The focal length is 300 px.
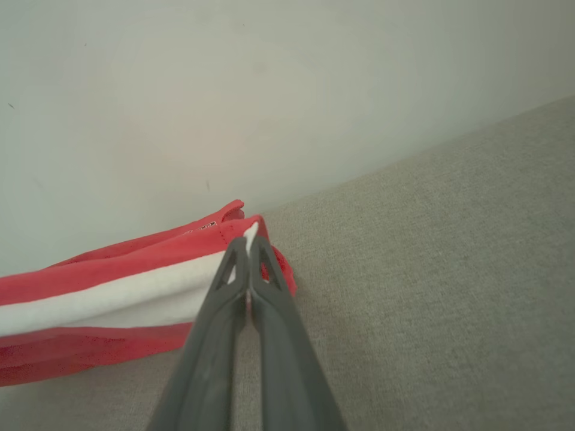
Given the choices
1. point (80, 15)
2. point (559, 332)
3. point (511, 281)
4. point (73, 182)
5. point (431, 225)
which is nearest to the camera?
point (559, 332)

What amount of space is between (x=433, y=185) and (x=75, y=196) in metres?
0.555

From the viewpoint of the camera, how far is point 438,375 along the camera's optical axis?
0.469 feet

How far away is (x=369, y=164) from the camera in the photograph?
45.7 centimetres

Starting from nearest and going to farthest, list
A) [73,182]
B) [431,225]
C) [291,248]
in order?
[431,225], [291,248], [73,182]

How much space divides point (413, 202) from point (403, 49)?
0.751ft

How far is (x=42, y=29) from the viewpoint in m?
0.355

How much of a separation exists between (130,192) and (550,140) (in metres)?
0.541

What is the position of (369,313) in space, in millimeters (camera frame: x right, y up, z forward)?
(52, -62, 184)

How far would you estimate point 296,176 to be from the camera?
47.0cm

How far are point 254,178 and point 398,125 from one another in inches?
8.68

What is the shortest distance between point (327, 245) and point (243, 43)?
0.923ft

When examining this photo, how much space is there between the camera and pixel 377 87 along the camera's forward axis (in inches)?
15.75

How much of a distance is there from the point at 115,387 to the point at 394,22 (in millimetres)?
479

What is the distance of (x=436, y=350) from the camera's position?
152mm

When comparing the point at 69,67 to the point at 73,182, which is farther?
the point at 73,182

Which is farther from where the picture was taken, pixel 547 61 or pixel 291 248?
pixel 547 61

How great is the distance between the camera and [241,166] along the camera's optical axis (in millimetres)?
462

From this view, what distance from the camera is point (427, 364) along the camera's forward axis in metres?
0.148

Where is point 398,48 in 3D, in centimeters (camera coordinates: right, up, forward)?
(13.4, 20.1, 37.7)

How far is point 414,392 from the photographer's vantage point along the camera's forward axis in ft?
0.462

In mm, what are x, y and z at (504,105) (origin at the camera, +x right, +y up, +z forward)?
(284, 144, 409)
